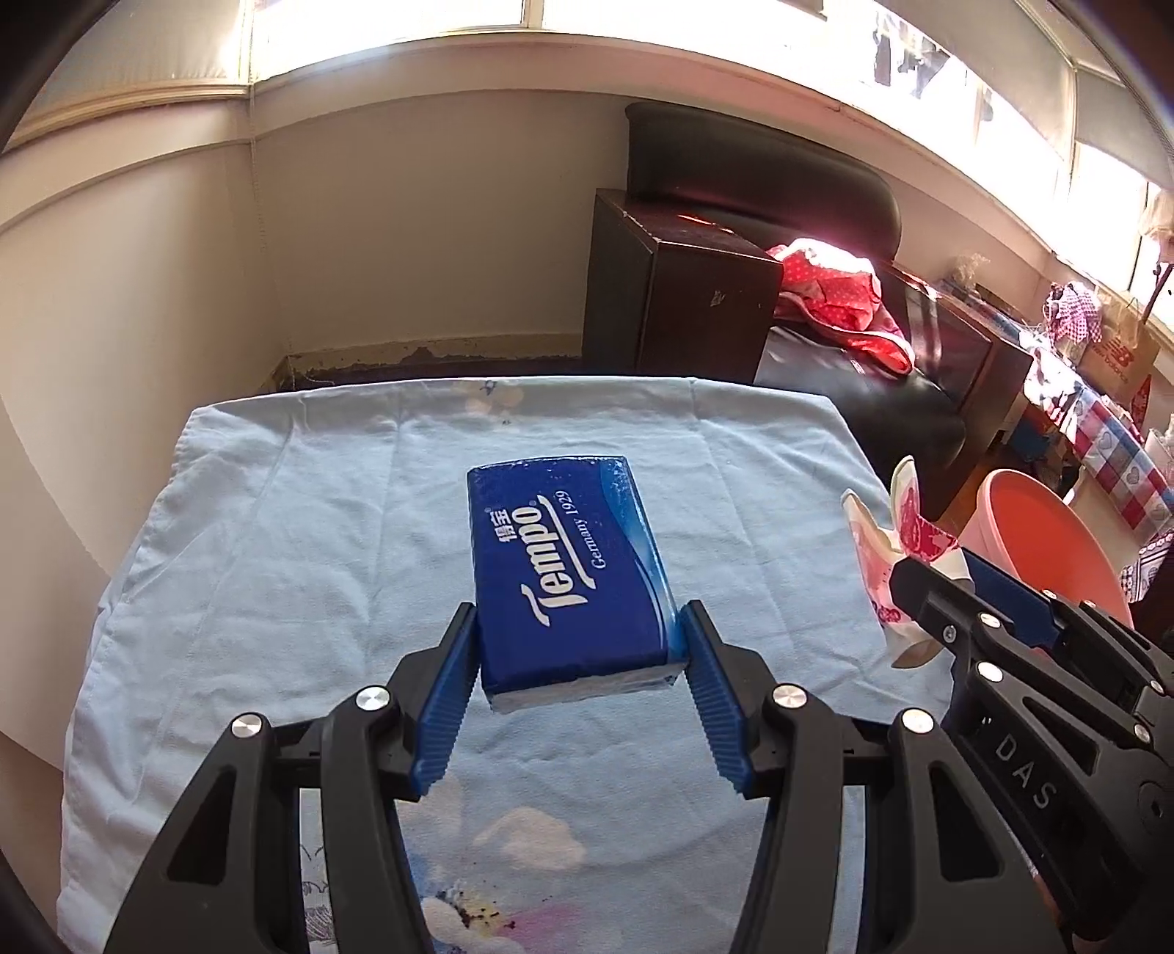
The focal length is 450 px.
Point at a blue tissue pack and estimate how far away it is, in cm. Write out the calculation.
Location: (577, 610)
Opposite edges: (475, 592), (661, 561)
Apparent size = √((661 - 475)² + (592 - 561)²) = 189 px
Real size ≈ 5.0 cm
Distance = focal length × real size / apparent size = 450 × 5.0 / 189 = 11.9 cm
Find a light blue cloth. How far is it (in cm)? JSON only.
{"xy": [299, 555], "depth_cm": 20.6}
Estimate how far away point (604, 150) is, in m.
0.901
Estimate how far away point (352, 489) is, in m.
0.243
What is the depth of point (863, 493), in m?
0.261
